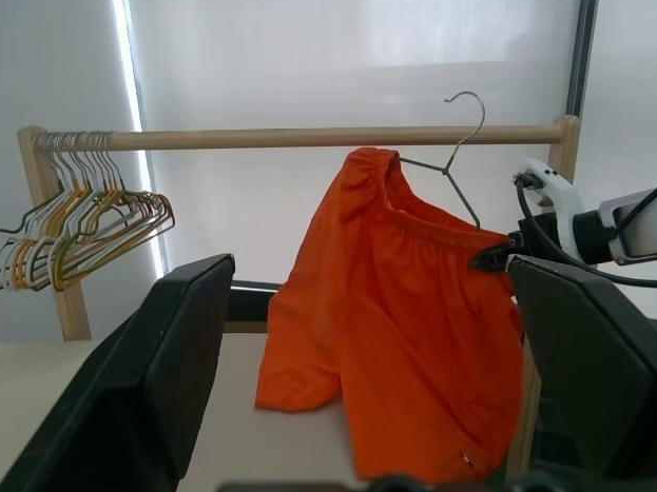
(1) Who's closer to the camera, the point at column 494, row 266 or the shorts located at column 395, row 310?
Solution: the point at column 494, row 266
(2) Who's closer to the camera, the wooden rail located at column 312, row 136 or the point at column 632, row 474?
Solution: the point at column 632, row 474
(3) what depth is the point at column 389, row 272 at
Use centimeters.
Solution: about 54.1 cm
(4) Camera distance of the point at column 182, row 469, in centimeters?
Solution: about 7.4 cm
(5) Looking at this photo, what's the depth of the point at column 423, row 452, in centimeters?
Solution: about 44.7 cm
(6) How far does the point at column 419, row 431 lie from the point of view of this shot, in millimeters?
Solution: about 464 mm
